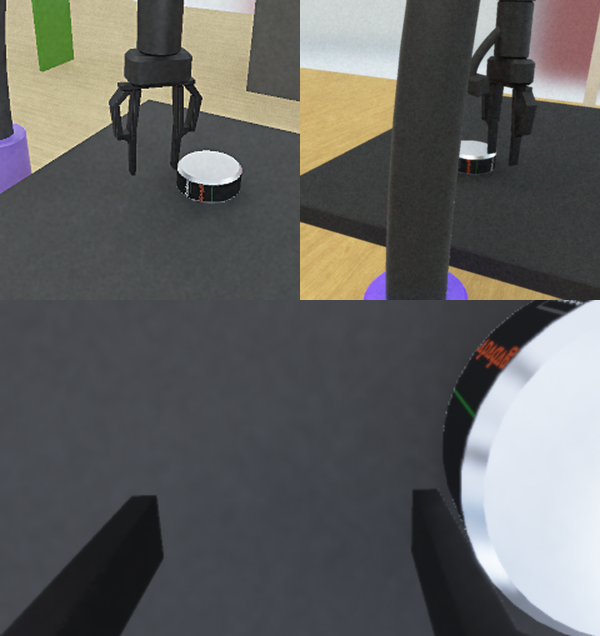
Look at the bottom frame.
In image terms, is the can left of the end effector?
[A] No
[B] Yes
[A] No
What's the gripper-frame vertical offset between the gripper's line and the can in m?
up by 0.011 m
